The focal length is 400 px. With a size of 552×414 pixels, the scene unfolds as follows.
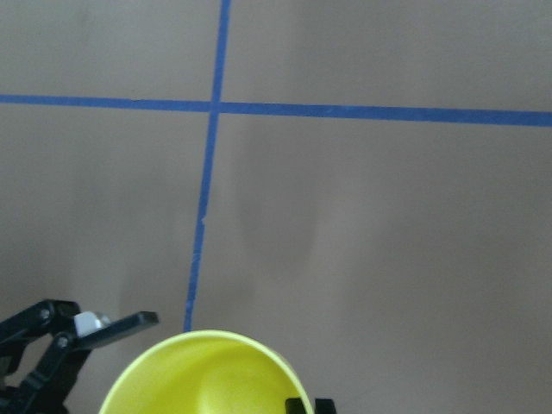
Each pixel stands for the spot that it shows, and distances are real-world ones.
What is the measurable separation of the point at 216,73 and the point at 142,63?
89mm

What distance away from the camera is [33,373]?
0.807 ft

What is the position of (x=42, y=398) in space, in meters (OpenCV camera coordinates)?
(-0.144, 0.119, 0.244)

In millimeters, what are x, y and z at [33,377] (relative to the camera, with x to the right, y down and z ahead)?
(-150, 106, 245)

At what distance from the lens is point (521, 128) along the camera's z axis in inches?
10.83

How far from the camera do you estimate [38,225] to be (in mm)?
467

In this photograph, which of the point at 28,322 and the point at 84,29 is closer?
the point at 28,322

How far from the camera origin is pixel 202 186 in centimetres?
37.7

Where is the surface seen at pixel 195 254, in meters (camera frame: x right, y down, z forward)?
(-0.077, 0.046, 0.381)

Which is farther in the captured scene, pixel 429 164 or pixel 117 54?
pixel 117 54

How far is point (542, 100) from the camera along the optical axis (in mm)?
270

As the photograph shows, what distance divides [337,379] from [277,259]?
4.37 inches

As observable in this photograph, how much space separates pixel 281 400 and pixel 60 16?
46.3 cm

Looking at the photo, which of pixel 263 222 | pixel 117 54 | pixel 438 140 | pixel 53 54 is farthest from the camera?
pixel 53 54

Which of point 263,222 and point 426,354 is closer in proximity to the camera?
point 426,354

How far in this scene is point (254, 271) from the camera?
14.06 inches

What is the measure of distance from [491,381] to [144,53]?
41.8 cm

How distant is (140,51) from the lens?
403 mm

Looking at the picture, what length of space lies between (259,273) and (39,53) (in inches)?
14.51

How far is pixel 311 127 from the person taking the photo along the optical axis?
33.4 centimetres

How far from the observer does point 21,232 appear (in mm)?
479

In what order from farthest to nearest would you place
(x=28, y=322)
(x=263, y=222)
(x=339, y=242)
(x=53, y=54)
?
1. (x=53, y=54)
2. (x=263, y=222)
3. (x=339, y=242)
4. (x=28, y=322)

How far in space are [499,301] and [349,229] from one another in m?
0.12
